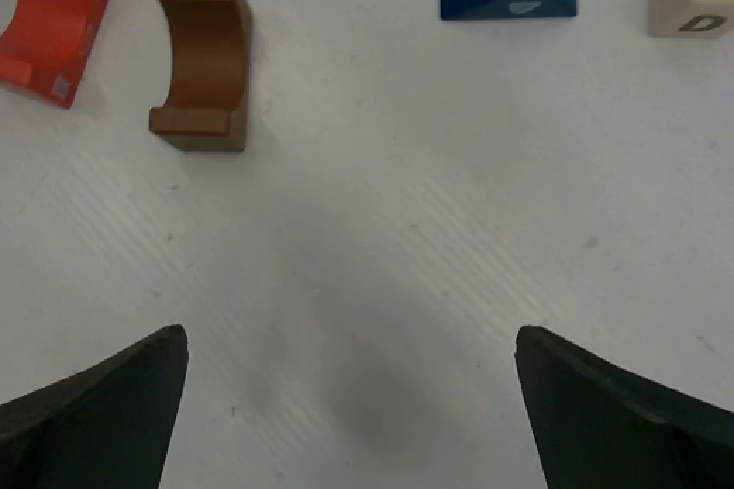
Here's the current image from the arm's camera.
With respect to the fingers, the red-orange block located at [42, 51] is located on the left.
The brownish block located at [202, 117] is located 10 cm from the end effector's fingertips.
Looking down the gripper's axis, the fingertips are behind the red-orange block located at [42, 51] by 12 cm.
